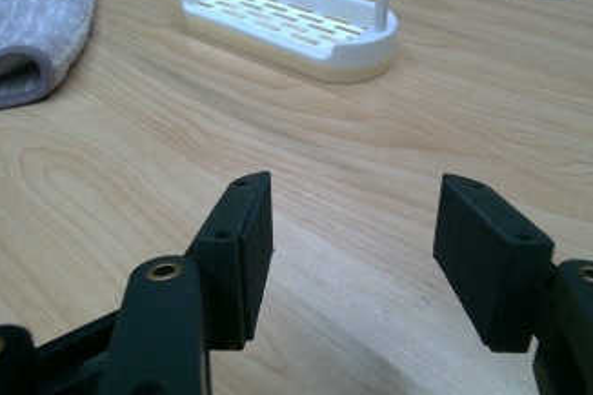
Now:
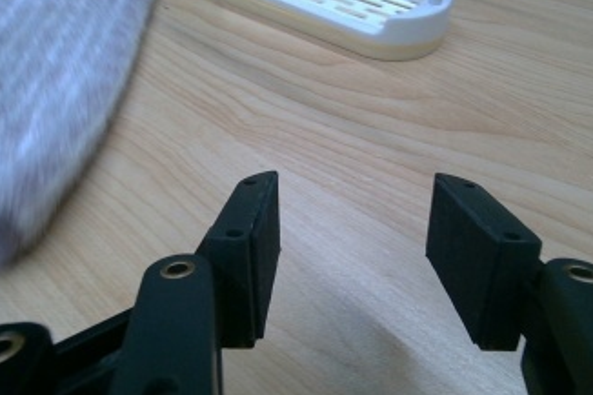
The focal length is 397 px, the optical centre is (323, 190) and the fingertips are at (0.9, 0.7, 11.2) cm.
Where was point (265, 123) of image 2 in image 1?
[217, 144]
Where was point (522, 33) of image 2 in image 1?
[467, 56]
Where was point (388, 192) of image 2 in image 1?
[327, 206]
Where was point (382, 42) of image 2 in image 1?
[334, 66]
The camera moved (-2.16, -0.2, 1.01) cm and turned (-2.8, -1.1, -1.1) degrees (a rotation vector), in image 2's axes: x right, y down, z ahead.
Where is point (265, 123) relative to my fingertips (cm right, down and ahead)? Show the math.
Match in image 1: (217, 144)
Lens distortion: small
Corrected for the turn = (217, 144) rotated by (2.8, 1.1, 1.1) degrees = (226, 123)
Shift in x = 226 − 265 = -39 px
Pixels from centre = 226 − 323 = -97 px
Depth = (focal length × move right − pixels from centre × move ahead) ÷ shift = (397 × (-2.16) − (-97) × 1.01) ÷ (-39) = (-857.52 − (-97.97)) ÷ (-39) = -759.55 ÷ (-39) = 19.5 cm
Right of the camera = (x − centre x) × depth ÷ focal length = (265 − 323) × 19.5 ÷ 397 = -2.8 cm
Down from the camera = (y − centre y) × depth ÷ focal length = (123 − 190) × 19.5 ÷ 397 = -3.3 cm
From the fingertips = (right, down, depth) − fingertips = (-2.8, -3.3, 19.5) − (0.9, 0.7, 11.2) = (-3.7, -4.0, 8.3) cm
Would closing now pinch that exact spot? no
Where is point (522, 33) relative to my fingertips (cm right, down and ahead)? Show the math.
Match in image 1: (467, 56)
Lens distortion: small
Corrected for the turn = (467, 56) rotated by (2.8, 1.1, 1.1) degrees = (481, 36)
Shift in x = 481 − 522 = -41 px
Pixels from centre = 481 − 323 = 158 px
Depth = (focal length × move right − pixels from centre × move ahead) ÷ shift = (397 × (-2.16) − 158 × 1.01) ÷ (-41) = (-857.52 − 159.58) ÷ (-41) = -1017.1 ÷ (-41) = 24.8 cm
Right of the camera ≈ 12.6 cm
Down from the camera ≈ -10.0 cm
From the fingertips = (right, down, depth) − fingertips = (12.6, -10.0, 24.8) − (0.9, 0.7, 11.2) = (11.7, -10.7, 13.6) cm
Would closing now pinch that exact spot? no
